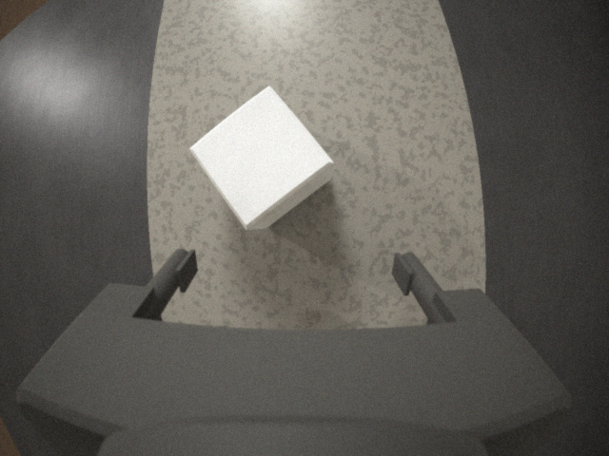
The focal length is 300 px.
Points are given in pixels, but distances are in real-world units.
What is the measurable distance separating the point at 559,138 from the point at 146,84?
0.289 metres

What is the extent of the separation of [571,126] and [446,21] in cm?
11.9

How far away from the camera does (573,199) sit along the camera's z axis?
0.482 feet

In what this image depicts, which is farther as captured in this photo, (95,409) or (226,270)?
(226,270)

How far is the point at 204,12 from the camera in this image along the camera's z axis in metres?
0.162

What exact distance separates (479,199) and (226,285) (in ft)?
0.508

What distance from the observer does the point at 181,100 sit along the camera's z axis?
0.164 metres

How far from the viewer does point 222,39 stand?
0.161 metres

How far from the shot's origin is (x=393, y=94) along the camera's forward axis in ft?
0.508

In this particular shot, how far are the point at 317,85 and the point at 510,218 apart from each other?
141 mm

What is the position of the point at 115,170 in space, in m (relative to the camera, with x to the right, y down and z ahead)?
(-0.126, -0.039, 0.168)

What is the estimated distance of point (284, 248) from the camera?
160 millimetres

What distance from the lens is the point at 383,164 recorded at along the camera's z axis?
6.14 inches

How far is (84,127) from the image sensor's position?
0.170 meters

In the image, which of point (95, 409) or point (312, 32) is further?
point (312, 32)

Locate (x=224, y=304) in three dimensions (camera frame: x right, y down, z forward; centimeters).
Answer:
(-4.6, 4.4, 16.3)
